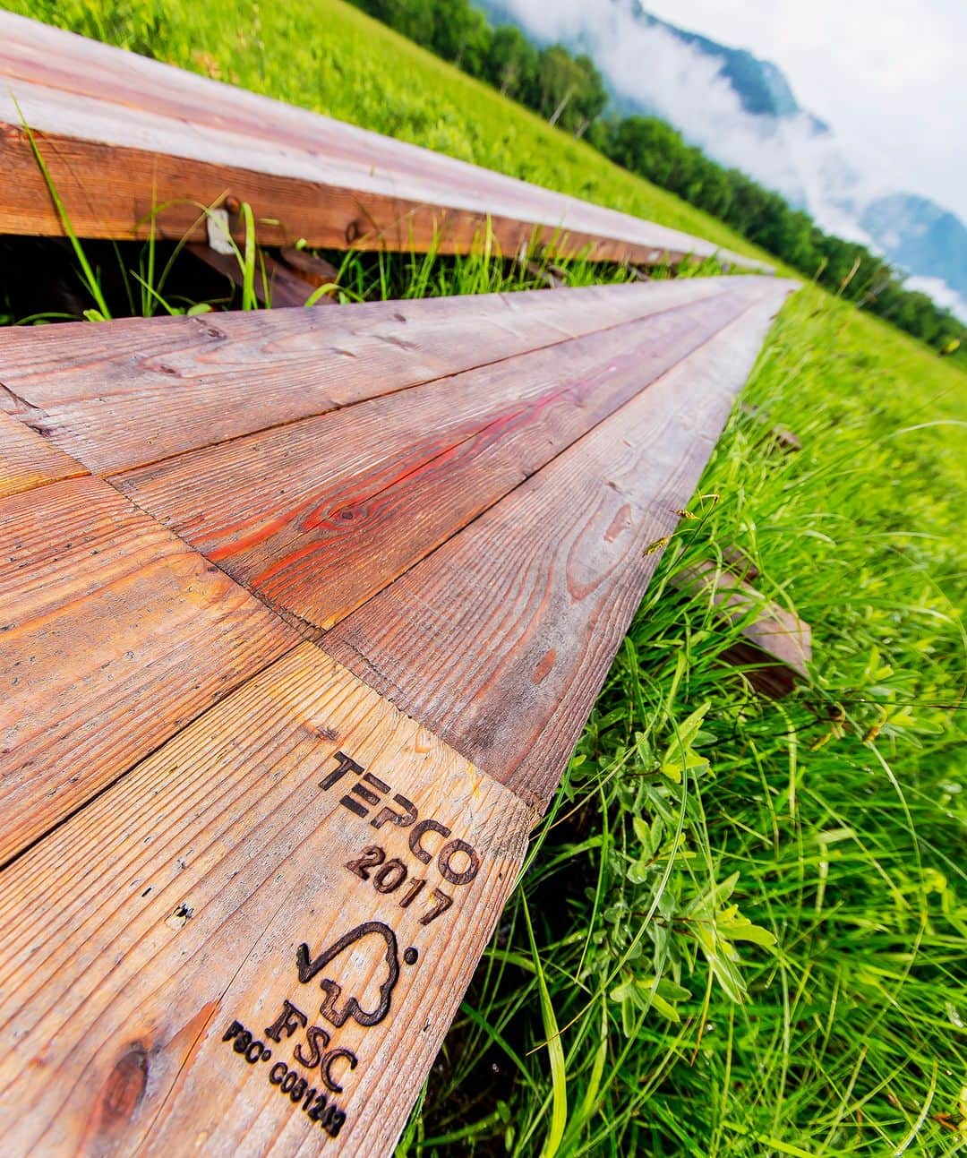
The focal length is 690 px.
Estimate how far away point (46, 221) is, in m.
1.186
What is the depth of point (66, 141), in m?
1.152
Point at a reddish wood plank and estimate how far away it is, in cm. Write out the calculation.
Pixel: (403, 466)
Edges: (200, 549), (760, 289)
Apparent size = sqrt((760 - 200)^2 + (549 - 289)^2) = 617 px
Real size: about 90.0 cm
Distance from the camera = focal length * real size / apparent size = 690 * 90.0 / 617 = 100.6 cm
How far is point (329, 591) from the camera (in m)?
0.798
